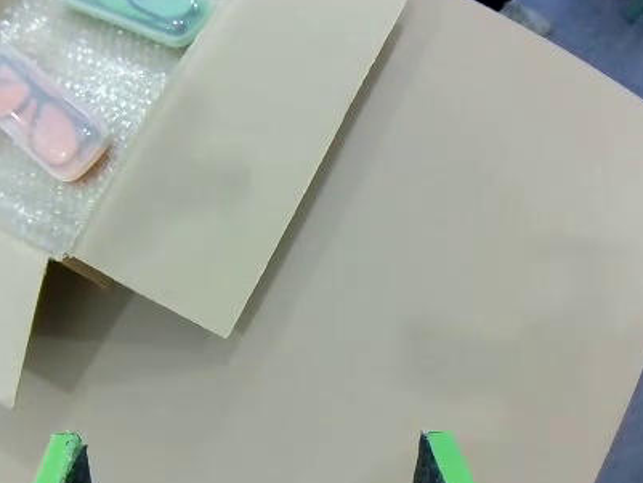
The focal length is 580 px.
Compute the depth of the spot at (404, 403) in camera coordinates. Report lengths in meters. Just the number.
0.424
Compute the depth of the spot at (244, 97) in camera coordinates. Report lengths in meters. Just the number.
0.404
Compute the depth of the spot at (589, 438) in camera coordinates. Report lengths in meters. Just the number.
0.422
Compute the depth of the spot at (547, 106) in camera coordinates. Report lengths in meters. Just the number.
0.497
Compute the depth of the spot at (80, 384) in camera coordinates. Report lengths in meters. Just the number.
0.416
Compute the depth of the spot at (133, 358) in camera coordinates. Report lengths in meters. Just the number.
0.423
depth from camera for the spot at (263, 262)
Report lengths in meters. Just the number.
0.423
